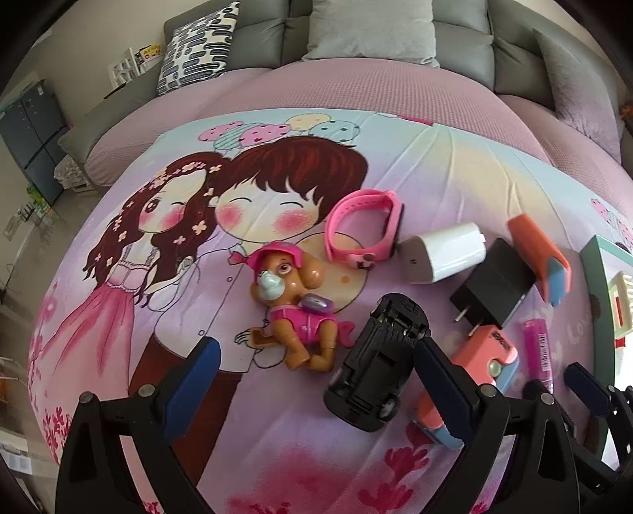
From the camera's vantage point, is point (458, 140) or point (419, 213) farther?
point (458, 140)

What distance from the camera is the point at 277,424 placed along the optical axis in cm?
11.3

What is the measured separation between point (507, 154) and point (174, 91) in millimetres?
1079

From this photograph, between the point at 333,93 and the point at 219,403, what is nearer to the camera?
the point at 219,403

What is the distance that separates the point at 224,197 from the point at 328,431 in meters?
0.199

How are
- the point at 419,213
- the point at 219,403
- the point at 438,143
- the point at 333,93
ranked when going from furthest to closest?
1. the point at 333,93
2. the point at 438,143
3. the point at 419,213
4. the point at 219,403

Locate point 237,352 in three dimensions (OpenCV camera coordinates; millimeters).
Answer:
(-47, 48, 137)

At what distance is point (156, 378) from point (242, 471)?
84mm

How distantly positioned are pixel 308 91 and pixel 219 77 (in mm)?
549

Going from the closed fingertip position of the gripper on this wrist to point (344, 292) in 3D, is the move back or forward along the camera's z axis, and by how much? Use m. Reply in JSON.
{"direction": "forward", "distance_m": 0.020}

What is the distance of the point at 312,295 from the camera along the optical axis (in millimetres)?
124

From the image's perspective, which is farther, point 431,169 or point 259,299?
point 431,169

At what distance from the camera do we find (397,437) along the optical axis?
102 millimetres

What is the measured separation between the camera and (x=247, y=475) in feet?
0.320

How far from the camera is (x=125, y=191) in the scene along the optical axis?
246 mm

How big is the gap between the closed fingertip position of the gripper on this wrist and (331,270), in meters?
0.048

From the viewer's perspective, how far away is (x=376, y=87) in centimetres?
33.7

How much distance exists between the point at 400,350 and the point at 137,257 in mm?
227

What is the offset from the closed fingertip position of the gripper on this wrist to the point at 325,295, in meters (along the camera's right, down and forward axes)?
(0.006, -0.021, 0.021)

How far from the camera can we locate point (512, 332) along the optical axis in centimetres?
12.0

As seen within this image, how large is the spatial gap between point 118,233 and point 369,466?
30.8 cm

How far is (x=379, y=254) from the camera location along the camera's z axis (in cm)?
14.5

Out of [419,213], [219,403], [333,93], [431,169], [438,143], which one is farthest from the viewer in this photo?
[333,93]

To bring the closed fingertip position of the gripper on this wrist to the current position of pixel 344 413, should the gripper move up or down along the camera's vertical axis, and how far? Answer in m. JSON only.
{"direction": "down", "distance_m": 0.028}

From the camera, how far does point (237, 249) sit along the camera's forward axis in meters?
0.176

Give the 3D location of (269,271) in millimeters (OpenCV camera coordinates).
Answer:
(-25, -1, 131)

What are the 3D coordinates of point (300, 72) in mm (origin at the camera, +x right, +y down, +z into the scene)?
(-34, -472, 432)
